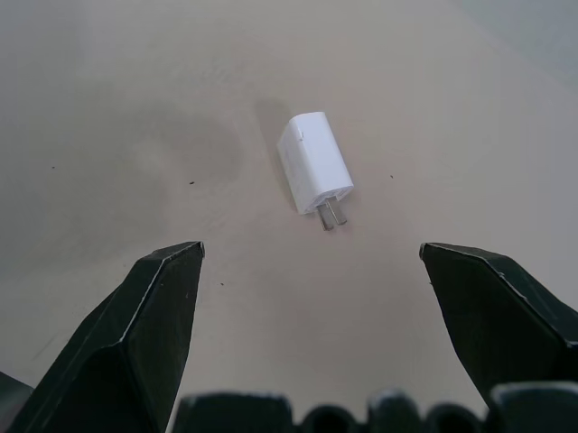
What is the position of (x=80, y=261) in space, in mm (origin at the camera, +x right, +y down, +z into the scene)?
(-102, 23, 177)

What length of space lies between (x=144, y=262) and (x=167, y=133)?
153mm

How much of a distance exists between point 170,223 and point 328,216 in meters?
0.094

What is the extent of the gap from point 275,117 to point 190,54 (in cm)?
6.8

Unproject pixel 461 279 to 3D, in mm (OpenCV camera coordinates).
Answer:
(41, 15, 82)

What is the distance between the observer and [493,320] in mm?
71

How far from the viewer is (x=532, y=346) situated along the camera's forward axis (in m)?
0.062

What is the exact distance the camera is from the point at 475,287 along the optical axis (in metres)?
0.077

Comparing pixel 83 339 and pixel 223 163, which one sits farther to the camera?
pixel 223 163

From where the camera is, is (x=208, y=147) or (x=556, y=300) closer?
(x=556, y=300)

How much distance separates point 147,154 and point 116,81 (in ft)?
0.163

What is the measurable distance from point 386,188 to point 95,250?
0.600ft

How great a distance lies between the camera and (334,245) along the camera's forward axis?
0.726 feet

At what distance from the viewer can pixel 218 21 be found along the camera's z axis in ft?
0.805

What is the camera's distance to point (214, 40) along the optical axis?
240mm

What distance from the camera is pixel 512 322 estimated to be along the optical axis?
0.066 metres

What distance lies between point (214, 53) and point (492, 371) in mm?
234

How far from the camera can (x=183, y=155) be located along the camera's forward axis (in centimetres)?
21.0

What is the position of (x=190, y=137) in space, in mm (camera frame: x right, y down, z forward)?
(-57, -47, 215)

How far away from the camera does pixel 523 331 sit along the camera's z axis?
0.210 ft

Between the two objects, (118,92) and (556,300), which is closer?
(556,300)
